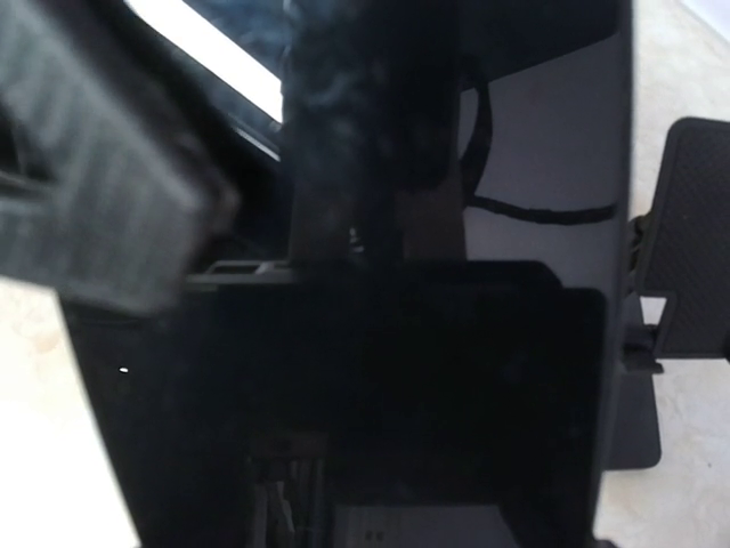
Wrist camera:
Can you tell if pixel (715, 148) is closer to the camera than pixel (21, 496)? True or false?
True.
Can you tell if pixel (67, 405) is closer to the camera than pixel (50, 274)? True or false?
False.
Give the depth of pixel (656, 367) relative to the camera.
0.203 metres.
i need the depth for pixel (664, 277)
0.199 metres.
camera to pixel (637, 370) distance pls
0.204 metres.
